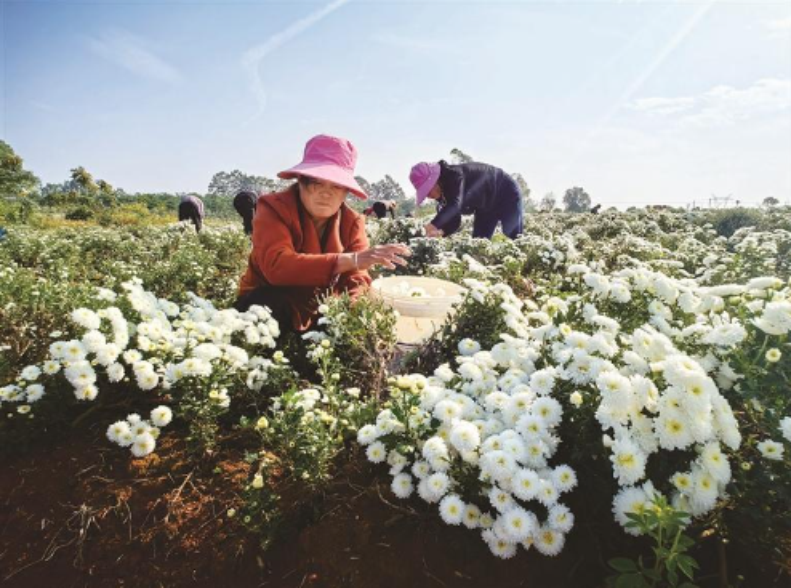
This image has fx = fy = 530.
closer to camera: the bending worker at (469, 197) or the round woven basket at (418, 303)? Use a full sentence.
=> Of the bending worker at (469, 197) and the round woven basket at (418, 303), the shallower in depth is the round woven basket.
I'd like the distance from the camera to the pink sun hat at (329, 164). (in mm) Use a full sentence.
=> The pink sun hat at (329, 164) has a depth from the camera of 2178 mm.
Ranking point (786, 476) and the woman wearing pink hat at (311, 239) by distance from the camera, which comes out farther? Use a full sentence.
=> Of point (786, 476) and the woman wearing pink hat at (311, 239), the one farther from the camera is the woman wearing pink hat at (311, 239).
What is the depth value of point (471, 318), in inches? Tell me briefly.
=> The camera is separated from point (471, 318) by 81.4 in.
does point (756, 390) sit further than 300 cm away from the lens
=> No
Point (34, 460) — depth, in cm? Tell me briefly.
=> From the lens, point (34, 460) is about 159.5 cm away.
